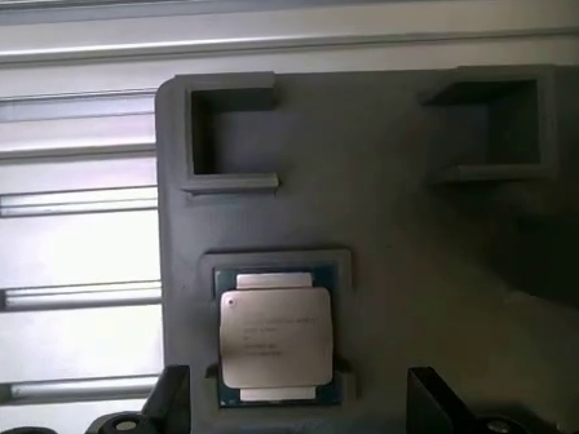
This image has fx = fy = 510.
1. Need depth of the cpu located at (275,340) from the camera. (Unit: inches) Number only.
7.4
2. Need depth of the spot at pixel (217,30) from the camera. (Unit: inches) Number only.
8.1
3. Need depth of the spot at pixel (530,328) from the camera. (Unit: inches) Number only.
8.3
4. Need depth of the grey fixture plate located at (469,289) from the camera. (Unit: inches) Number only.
8.2
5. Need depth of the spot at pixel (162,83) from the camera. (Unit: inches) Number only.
8.0
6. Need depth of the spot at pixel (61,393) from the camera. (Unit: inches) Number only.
8.1
